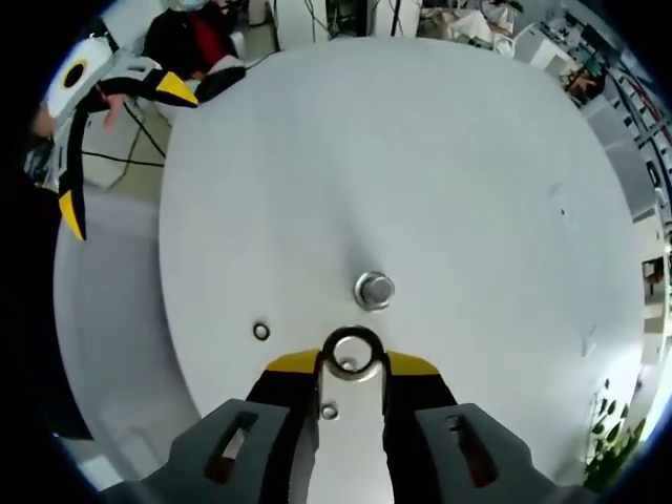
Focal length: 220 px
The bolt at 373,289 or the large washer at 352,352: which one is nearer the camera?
The bolt is closer.
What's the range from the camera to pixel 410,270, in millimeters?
Its depth is about 205mm.
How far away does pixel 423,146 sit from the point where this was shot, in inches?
About 9.2in.
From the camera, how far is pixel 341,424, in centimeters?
17.7cm.
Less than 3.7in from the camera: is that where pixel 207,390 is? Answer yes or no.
No.
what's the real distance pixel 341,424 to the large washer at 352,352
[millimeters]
Best guess: 82mm.
